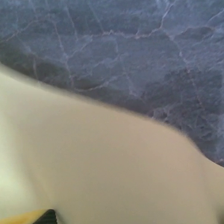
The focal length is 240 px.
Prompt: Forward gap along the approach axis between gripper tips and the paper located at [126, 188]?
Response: 0.8 centimeters

